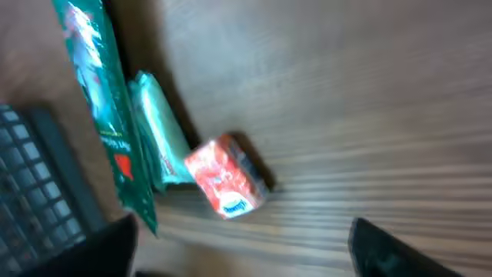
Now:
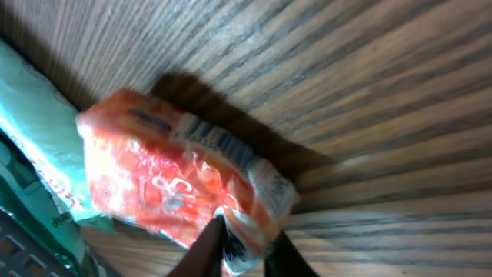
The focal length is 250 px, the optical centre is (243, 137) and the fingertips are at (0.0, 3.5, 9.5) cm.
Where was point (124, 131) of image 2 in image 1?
[224, 150]
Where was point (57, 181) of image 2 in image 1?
[168, 162]
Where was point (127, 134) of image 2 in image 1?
[225, 152]
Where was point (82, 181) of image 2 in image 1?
[180, 165]
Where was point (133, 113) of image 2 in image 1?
[229, 145]
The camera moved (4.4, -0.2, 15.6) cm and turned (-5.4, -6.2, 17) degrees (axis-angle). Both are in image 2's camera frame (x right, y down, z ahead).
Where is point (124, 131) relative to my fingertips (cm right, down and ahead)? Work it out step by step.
Match in image 1: (224, 150)
Lens distortion: small
Corrected for the turn = (224, 150) rotated by (5.4, 6.2, -17) degrees = (252, 128)
Shift in x = 252 - 124 = 128 px
Pixels from centre = 252 - 243 = 9 px
Depth = (focal length × move right - pixels from centre × move ahead) / shift = (250 × 4.4 - 9 × 15.6) / 128 = (1100 - 140.4) / 128 = 959.6 / 128 = 7.5 cm
Right of the camera = (x - centre x) × depth / focal length = (124 - 243) × 7.5 / 250 = -3.6 cm
Down from the camera = (y - centre y) × depth / focal length = (131 - 137) × 7.5 / 250 = -0.2 cm
From the fingertips = (right, down, depth) - fingertips = (-3.6, -0.2, 7.5) - (0.0, 3.5, 9.5) = (-3.6, -3.7, -2.0) cm
Would the fingertips close on that exact spot? no
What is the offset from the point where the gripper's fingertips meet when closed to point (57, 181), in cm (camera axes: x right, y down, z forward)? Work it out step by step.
Match in image 1: (168, 162)
Lens distortion: small
Corrected for the turn = (168, 162) rotated by (5.4, 6.2, -17) degrees = (204, 155)
Shift in x = 204 - 57 = 147 px
Pixels from centre = 204 - 243 = -39 px
Depth = (focal length × move right - pixels from centre × move ahead) / shift = (250 × 4.4 - (-39) × 15.6) / 147 = (1100 - (-608.4)) / 147 = 1708.4 / 147 = 11.6 cm
Right of the camera ≈ -8.8 cm
Down from the camera ≈ 2.1 cm
From the fingertips = (right, down, depth) - fingertips = (-8.8, 2.1, 11.6) - (0.0, 3.5, 9.5) = (-8.8, -1.4, 2.1) cm
Would the fingertips close on that exact spot? no
